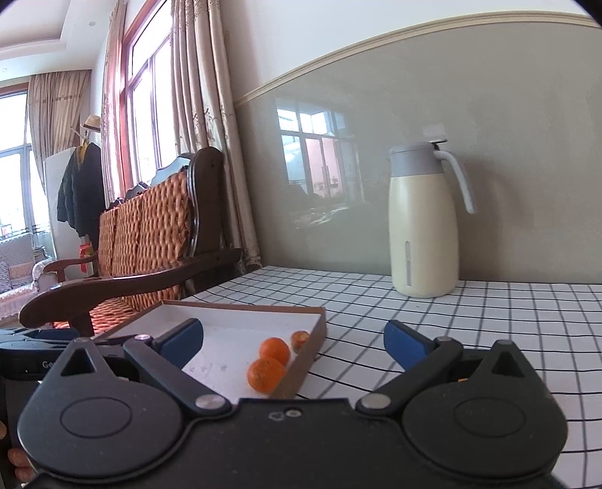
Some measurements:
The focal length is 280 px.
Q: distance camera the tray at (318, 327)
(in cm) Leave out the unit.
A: 35.3
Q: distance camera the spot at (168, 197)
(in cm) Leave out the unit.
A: 89.4
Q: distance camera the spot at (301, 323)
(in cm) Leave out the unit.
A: 39.8
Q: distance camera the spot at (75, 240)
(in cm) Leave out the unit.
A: 217.7
